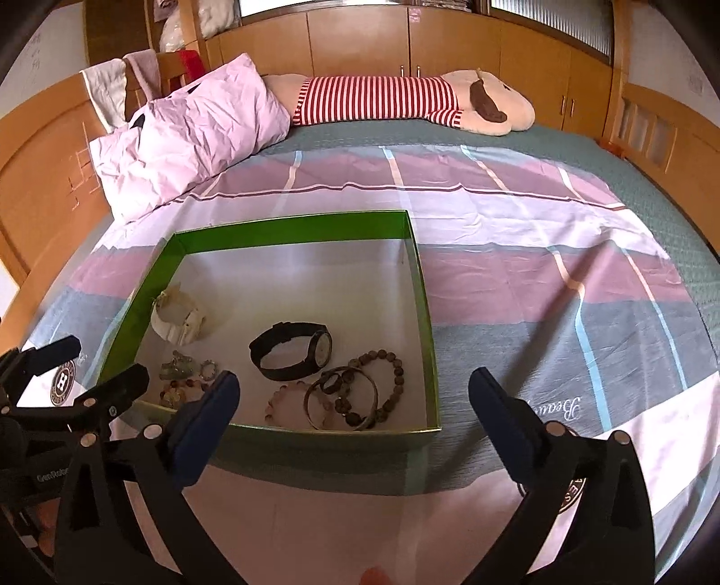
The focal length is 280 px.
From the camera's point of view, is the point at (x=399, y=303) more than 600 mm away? no
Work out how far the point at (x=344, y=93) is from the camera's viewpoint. 71.8 cm
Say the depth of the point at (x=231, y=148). 55.3 cm
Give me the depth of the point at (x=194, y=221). 43.2 cm
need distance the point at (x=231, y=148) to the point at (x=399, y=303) 56.8 cm
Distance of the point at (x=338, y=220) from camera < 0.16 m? no
